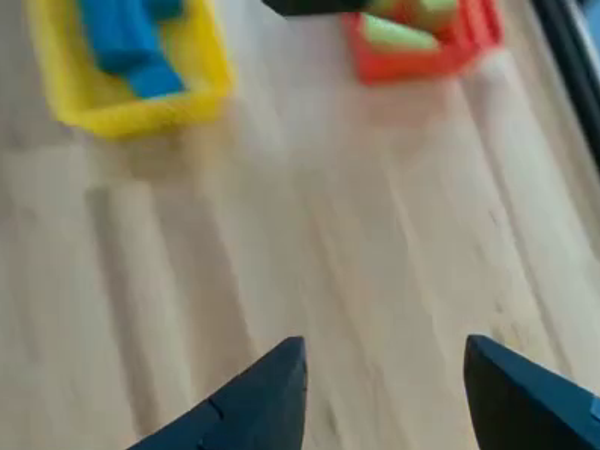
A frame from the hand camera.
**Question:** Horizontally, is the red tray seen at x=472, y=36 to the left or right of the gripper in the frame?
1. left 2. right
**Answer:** 2.

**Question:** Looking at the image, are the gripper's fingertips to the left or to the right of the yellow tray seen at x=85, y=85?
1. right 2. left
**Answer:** 1.

